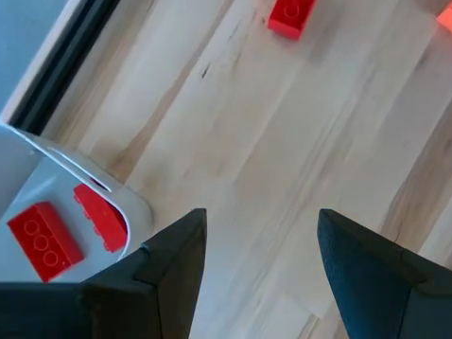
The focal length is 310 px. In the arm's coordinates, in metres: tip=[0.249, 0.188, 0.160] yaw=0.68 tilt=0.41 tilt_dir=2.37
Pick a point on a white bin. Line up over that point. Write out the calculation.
White bin: at (24, 153)
Going straight down, the gripper lands at: (261, 203)
Gap right in the image ≈ -0.206 m
Gap up in the image ≈ 0.043 m
Image right, in the arm's axes = (cos(yaw), sin(yaw)) = (cos(0.68), sin(0.68)) = (0.778, 0.629)
Image up, in the arm's axes = (-sin(yaw), cos(yaw)) = (-0.629, 0.778)
Move = gap right × image right + gap up × image up = -0.206 × (0.778, 0.629) + 0.043 × (-0.629, 0.778) = (-0.187, -0.096) m
Target = tip + move = (0.249, 0.188) + (-0.187, -0.096) = (0.062, 0.092) m
Length of the move = √((-0.187)² + (-0.096)²) = 0.210 m
Lined up already (within 0.02 m)? 0.210 ≥ 0.02, so no
